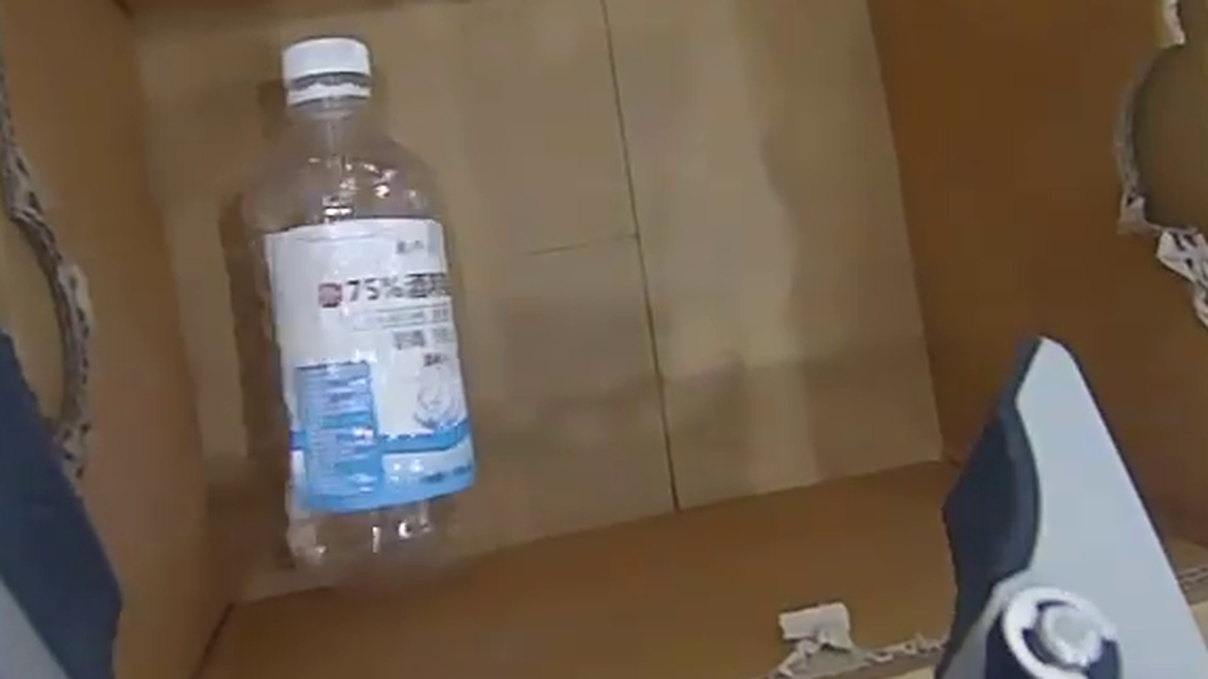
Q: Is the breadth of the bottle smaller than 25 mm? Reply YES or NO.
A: NO.
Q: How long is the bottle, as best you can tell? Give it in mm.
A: close to 176 mm
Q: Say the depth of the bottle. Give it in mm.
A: Its depth is about 332 mm.
